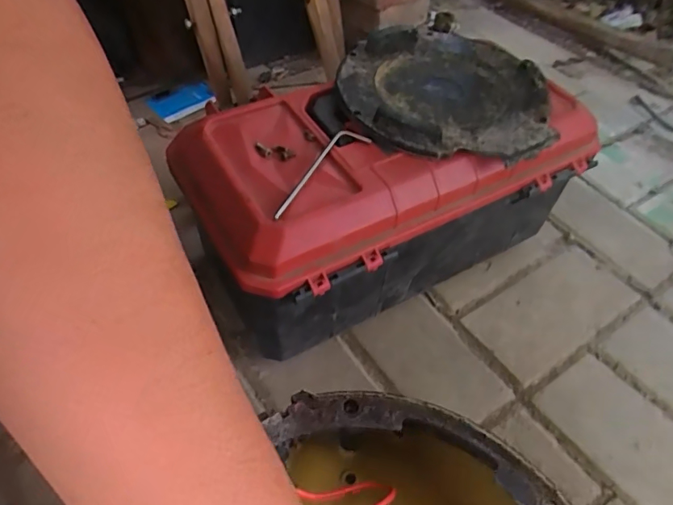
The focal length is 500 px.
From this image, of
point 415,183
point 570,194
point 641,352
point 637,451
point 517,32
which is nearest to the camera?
point 415,183

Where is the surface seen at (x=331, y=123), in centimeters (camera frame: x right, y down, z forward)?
(-0.4, -10.9, 42.0)

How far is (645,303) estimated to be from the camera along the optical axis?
53.0cm

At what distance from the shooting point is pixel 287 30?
0.777 metres

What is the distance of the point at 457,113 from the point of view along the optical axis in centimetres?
43.5

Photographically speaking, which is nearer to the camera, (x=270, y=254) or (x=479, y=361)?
(x=270, y=254)

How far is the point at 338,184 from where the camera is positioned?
377mm

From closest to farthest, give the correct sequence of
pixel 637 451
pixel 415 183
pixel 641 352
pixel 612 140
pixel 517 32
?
pixel 415 183 → pixel 637 451 → pixel 641 352 → pixel 612 140 → pixel 517 32

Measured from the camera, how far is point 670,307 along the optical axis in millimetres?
525

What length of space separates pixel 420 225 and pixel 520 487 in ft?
0.726

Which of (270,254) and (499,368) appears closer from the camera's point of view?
(270,254)

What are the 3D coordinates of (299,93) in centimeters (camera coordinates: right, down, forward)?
(-3.2, -14.0, 44.0)

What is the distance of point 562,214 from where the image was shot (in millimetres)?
601

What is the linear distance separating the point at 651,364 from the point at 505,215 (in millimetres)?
197

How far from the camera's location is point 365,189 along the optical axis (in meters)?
0.374

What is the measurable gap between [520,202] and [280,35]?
0.522m

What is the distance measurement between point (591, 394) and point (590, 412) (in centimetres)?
1.9

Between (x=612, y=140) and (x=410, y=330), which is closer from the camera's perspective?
(x=410, y=330)

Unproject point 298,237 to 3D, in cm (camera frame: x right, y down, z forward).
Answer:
(-2.7, -1.0, 34.6)

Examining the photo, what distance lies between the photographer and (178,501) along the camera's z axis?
0.106m

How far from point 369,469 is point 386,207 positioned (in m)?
0.191

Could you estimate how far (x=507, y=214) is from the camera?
0.474 meters

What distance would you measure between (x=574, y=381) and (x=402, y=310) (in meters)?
0.172
